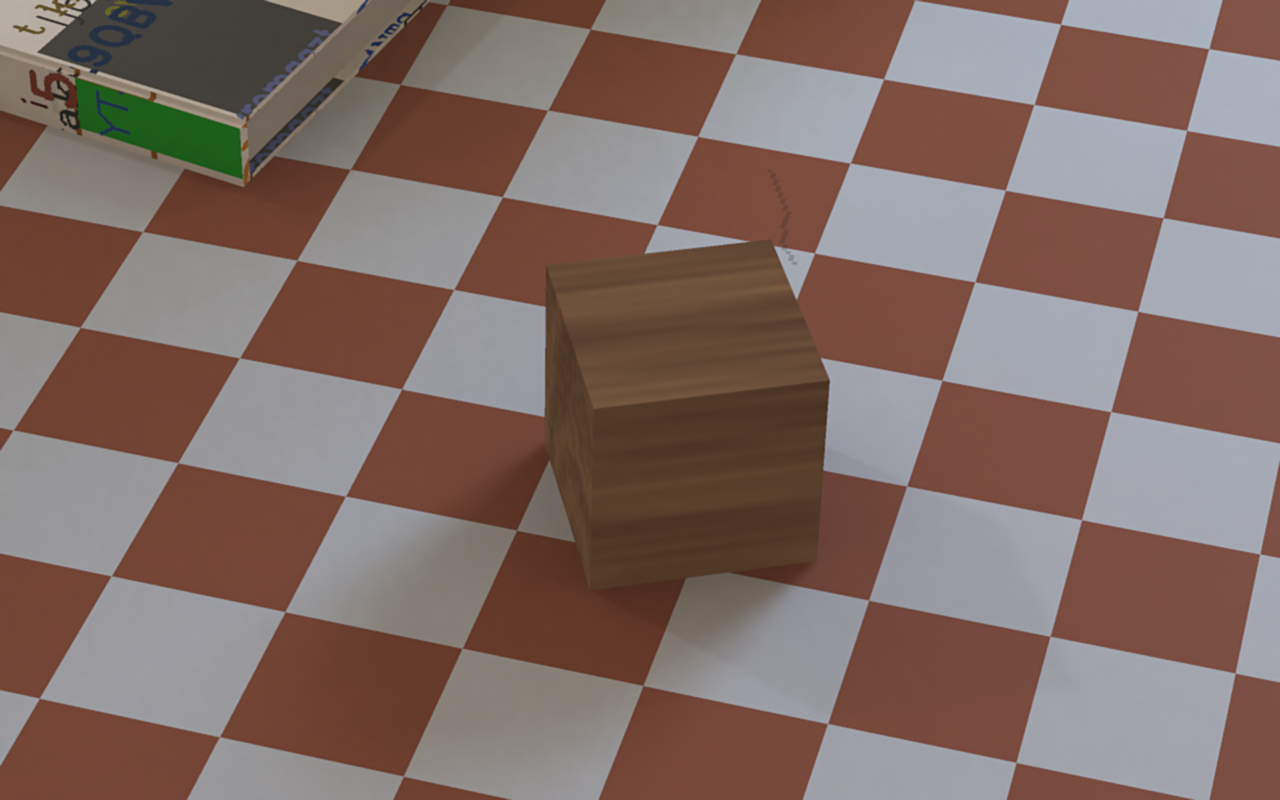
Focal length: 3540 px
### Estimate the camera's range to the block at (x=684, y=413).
455 mm

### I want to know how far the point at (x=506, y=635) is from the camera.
464 mm

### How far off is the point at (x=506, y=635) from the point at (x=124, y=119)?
125 mm

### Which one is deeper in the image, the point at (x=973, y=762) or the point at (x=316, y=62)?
the point at (x=316, y=62)

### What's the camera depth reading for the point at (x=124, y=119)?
543 mm

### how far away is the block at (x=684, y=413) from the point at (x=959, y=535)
49 mm

